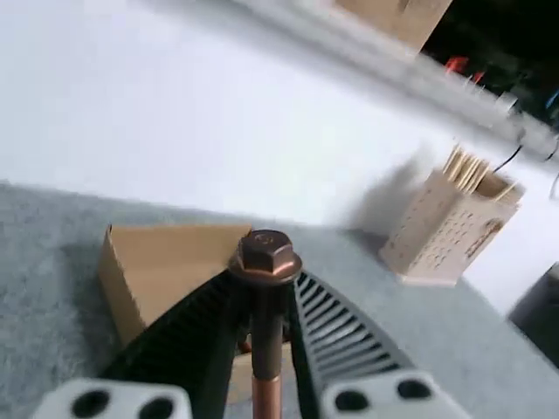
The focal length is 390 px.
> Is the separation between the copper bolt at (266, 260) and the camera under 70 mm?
No
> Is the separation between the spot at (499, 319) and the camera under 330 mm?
No
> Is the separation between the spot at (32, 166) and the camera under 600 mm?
Yes
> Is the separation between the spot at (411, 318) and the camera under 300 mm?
No
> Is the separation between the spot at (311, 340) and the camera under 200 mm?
Yes
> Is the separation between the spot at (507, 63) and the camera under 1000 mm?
Yes
